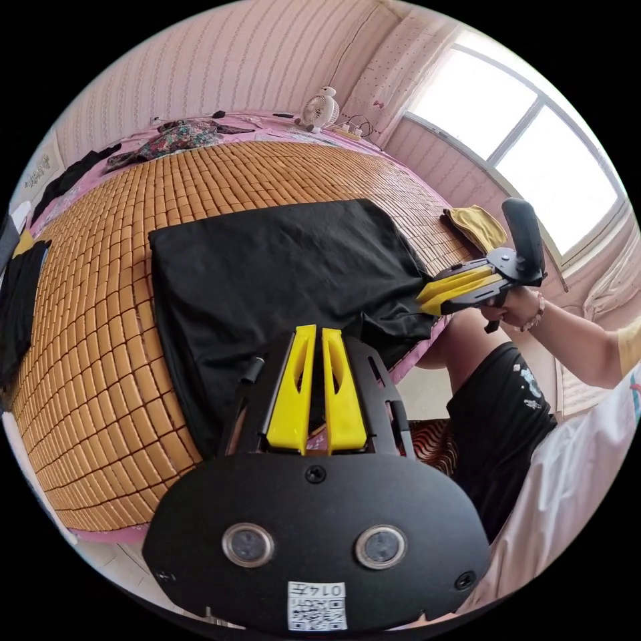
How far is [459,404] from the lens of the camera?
0.974ft

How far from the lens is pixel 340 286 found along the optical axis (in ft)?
0.883

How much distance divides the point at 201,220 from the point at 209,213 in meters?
0.048

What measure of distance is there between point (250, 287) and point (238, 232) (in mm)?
105

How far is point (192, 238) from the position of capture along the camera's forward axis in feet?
0.715

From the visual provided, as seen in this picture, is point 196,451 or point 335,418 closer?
point 335,418

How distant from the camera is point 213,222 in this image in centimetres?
23.8

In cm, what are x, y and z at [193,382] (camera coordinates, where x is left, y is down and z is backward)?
(13.2, 5.6, -15.9)

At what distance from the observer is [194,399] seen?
0.152m

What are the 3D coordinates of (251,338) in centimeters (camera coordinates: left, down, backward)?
(7.9, 1.3, -19.7)

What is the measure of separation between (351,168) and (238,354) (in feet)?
2.365

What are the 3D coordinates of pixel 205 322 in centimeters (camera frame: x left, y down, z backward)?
(13.0, -0.5, -18.3)

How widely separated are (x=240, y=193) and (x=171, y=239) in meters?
0.185

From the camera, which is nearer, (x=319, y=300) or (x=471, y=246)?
(x=319, y=300)

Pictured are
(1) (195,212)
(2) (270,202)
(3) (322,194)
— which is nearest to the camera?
(1) (195,212)

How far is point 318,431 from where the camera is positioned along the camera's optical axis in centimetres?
18.7

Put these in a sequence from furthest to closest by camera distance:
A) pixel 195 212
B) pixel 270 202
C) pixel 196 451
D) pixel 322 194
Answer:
pixel 322 194 → pixel 270 202 → pixel 195 212 → pixel 196 451

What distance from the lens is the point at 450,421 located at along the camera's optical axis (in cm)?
31.8

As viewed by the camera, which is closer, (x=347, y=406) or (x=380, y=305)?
(x=347, y=406)

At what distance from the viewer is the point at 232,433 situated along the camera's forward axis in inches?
2.36

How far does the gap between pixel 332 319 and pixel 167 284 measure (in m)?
0.215

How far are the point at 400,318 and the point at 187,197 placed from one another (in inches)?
18.33

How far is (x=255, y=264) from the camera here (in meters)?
0.237
